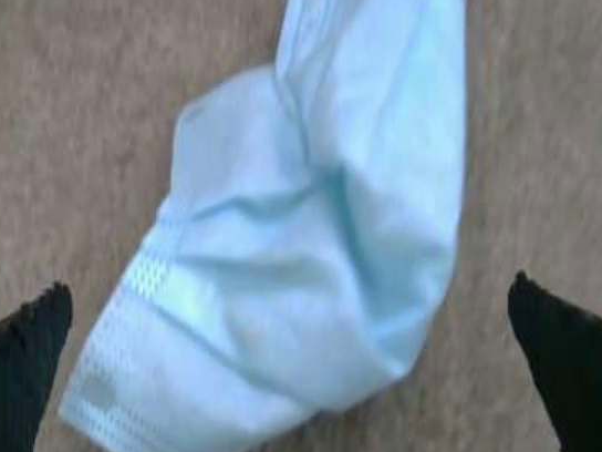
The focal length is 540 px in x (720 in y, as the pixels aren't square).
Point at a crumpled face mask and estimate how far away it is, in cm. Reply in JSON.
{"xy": [298, 238], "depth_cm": 12.9}
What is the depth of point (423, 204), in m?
0.12
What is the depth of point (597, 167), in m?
0.14
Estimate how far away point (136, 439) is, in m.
0.12
